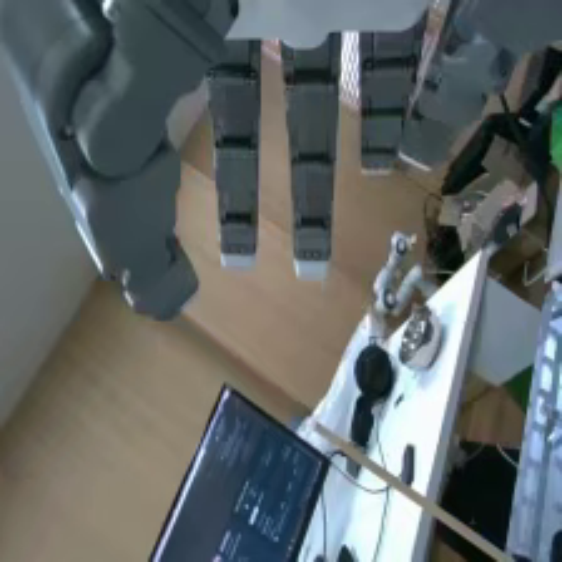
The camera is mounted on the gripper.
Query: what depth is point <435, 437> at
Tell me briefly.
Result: Roughly 60.2 centimeters.
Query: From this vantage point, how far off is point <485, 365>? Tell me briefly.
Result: Close to 67.9 centimeters.
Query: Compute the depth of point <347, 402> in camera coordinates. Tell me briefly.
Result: About 103.3 centimeters.
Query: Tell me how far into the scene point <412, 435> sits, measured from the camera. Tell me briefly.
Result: Close to 69.4 centimeters.
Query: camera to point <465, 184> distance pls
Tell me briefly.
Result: Estimated at 239.1 centimeters.
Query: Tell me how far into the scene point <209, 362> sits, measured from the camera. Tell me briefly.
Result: Depth: 267.9 centimeters.
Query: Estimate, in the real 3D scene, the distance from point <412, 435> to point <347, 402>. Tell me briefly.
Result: Estimated: 34.9 centimeters.
